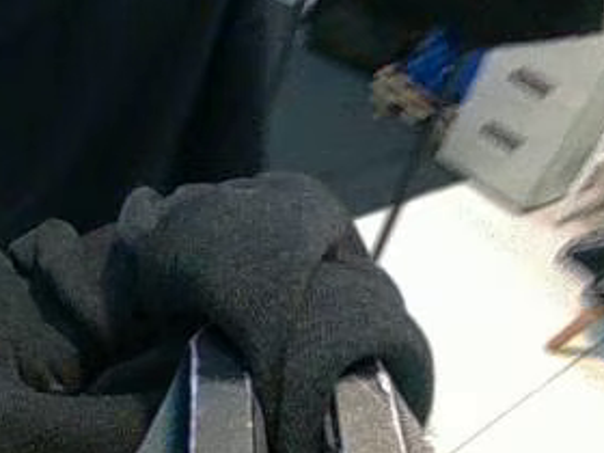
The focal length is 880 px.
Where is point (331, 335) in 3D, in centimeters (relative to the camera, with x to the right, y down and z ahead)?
(0.3, 1.1, 8.7)

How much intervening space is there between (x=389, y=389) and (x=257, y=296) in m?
0.017

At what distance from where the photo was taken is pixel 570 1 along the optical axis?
1.001 meters

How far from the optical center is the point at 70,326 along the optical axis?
13.9 cm

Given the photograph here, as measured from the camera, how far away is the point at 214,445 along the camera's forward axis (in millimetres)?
75

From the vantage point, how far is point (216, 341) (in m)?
0.090

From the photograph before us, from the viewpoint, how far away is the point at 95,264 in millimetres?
149

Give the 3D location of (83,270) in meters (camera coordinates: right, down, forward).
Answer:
(-0.038, 0.008, 0.148)

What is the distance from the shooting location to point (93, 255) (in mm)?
153

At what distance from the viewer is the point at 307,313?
9.0cm

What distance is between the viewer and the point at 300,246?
0.100m

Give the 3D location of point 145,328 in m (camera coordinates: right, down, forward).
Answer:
(-0.022, 0.014, 0.119)

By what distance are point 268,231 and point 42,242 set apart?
0.073 metres

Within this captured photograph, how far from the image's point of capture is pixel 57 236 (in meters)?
0.163
